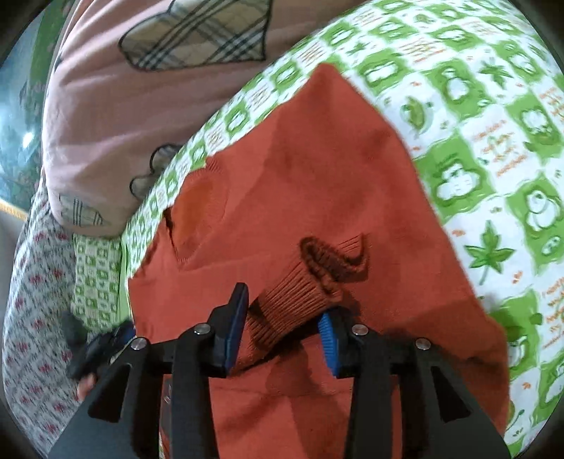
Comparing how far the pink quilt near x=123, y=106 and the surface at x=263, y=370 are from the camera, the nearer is the surface at x=263, y=370.
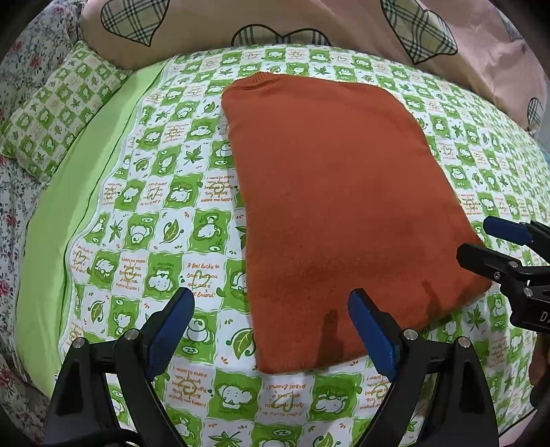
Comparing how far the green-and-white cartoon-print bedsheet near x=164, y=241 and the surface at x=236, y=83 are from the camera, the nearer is the green-and-white cartoon-print bedsheet near x=164, y=241.
